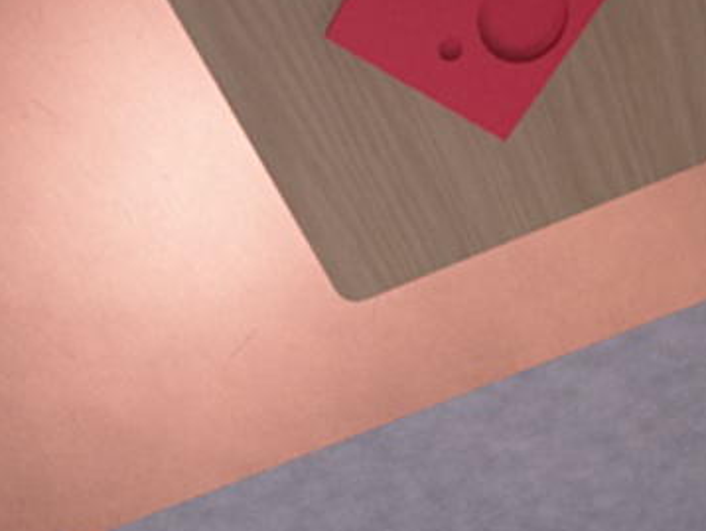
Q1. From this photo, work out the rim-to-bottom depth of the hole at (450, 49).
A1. 0.5 centimeters

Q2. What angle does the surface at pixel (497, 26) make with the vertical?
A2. 90 degrees

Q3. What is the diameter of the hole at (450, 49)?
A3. 1.1 centimeters

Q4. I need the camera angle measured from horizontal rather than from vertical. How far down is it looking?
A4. 60 degrees

